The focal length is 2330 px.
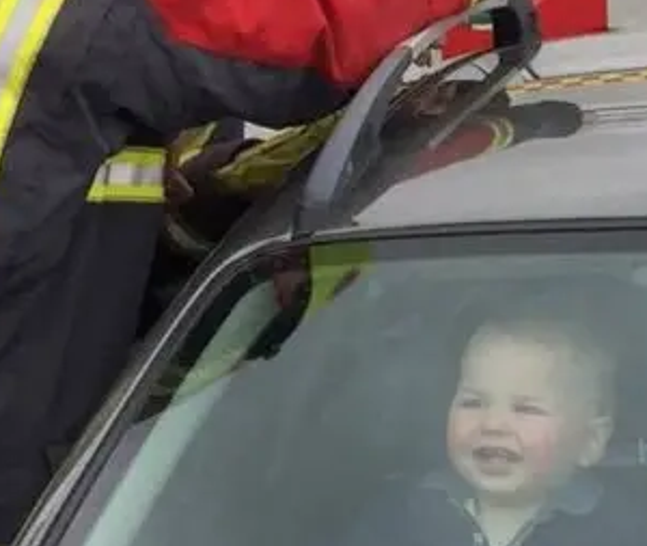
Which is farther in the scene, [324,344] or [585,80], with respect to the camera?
[585,80]

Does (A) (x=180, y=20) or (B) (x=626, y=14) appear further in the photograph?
(B) (x=626, y=14)

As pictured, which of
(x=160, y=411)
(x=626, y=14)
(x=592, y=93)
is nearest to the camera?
(x=160, y=411)

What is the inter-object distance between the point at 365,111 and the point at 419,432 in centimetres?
38

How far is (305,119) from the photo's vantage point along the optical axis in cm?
301

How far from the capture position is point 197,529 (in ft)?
7.94

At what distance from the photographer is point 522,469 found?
2.49 metres

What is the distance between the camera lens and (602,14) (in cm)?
584

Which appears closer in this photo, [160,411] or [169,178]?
[160,411]

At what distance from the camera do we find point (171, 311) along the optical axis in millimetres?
2619

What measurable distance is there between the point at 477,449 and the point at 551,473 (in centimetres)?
8

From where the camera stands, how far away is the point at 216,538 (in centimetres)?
242

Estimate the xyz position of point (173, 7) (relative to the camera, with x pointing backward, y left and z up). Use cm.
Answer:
(-281, 18, 32)

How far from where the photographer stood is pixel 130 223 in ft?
9.68

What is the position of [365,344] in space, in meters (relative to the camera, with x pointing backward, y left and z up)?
(-2.54, -0.05, -0.08)

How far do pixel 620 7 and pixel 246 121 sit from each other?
301 cm

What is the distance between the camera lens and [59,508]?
7.76ft

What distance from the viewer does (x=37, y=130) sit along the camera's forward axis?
281cm

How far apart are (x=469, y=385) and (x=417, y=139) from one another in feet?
1.40

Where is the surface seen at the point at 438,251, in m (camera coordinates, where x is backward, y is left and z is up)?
(-2.51, -0.12, 0.02)

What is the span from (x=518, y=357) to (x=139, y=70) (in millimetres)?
622

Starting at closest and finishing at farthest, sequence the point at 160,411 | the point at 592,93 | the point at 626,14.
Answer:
the point at 160,411, the point at 592,93, the point at 626,14

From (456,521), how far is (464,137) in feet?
1.85
